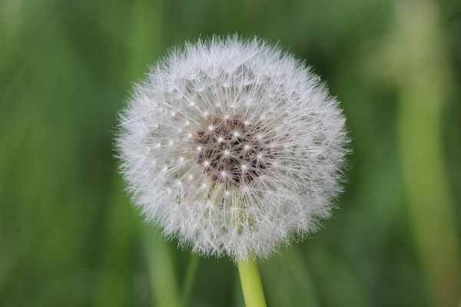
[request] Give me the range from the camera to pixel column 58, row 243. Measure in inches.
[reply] 5.6
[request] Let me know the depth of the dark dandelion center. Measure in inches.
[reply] 4.3
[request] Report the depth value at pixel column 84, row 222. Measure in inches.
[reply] 5.6
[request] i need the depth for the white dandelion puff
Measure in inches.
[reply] 4.3
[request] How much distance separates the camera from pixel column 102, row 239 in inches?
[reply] 5.6
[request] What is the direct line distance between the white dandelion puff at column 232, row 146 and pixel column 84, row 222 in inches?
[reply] 2.1
